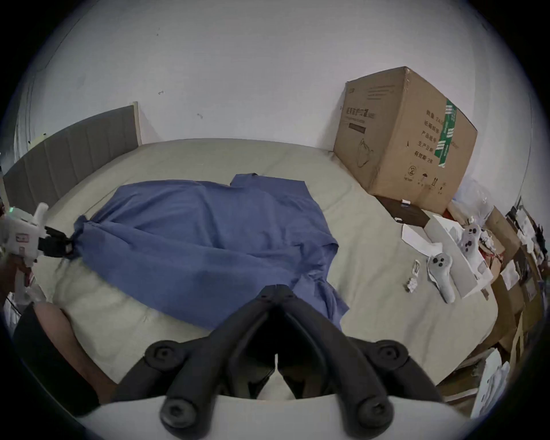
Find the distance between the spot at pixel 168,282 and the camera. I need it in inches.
7 in
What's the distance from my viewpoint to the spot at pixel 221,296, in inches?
7 in
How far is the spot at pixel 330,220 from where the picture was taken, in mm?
371 mm
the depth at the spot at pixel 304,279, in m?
0.22 m
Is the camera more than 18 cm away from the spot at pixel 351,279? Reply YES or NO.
YES
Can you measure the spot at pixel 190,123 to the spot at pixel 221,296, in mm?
1190 mm
